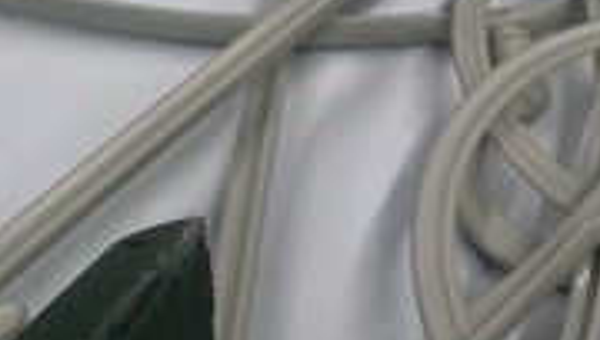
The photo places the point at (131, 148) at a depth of 0.216 meters.
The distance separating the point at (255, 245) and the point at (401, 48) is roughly 0.082 meters.
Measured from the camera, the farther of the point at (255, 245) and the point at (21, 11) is the point at (21, 11).
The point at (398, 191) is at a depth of 0.203 meters.
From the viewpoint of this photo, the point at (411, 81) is 0.224 meters away.
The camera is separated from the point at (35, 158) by 0.221 meters.
